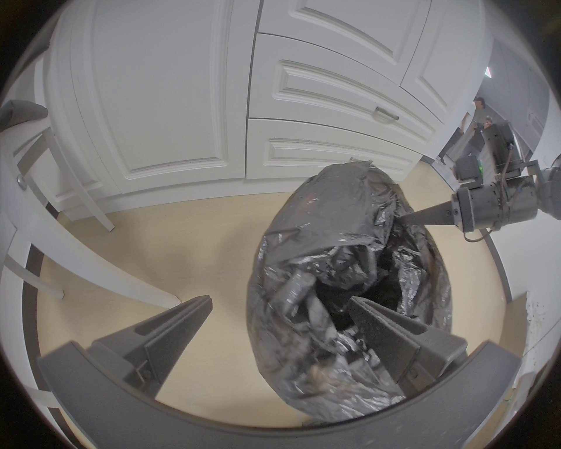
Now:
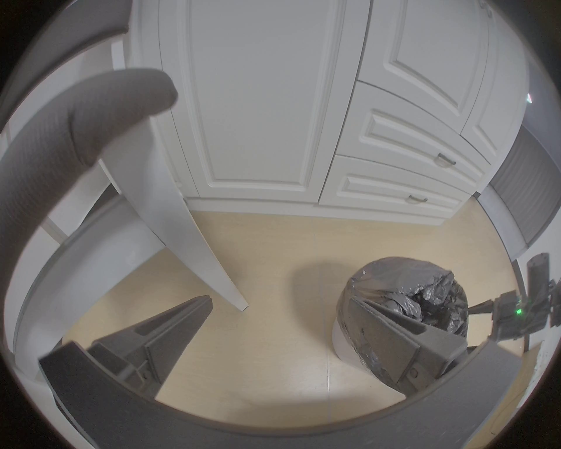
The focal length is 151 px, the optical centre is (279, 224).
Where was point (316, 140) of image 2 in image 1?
[222, 105]
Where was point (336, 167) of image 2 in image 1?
[254, 133]
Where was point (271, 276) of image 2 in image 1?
[202, 267]
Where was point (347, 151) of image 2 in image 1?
[262, 113]
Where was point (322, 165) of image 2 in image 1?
[237, 133]
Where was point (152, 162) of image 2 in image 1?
moved
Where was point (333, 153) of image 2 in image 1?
[246, 116]
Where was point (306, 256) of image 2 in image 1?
[239, 238]
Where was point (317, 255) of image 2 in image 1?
[252, 235]
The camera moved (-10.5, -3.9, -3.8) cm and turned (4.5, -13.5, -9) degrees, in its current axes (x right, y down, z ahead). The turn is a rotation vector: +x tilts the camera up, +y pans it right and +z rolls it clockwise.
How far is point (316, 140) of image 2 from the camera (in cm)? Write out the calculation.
In image 1: (222, 105)
Lens distortion: too large to triangulate
Depth ≈ 32.8 cm
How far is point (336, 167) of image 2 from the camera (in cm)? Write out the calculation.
In image 1: (254, 133)
Lens distortion: too large to triangulate
Depth ≈ 38.6 cm
